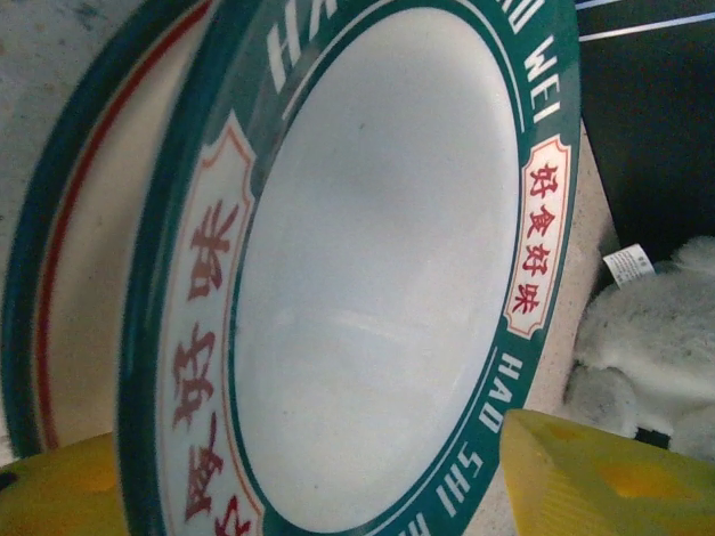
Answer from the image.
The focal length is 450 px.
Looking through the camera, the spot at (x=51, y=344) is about 9.3 cm away.
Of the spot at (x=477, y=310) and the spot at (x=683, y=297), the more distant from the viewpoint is the spot at (x=683, y=297).
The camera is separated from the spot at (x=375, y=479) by 16.1 cm.
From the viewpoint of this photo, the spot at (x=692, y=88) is 21.8 cm away.
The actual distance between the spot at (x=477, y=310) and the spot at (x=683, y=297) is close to 20.5 cm.
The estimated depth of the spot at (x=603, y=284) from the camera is 36.7 cm.
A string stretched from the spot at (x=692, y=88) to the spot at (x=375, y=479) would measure 23.8 cm.
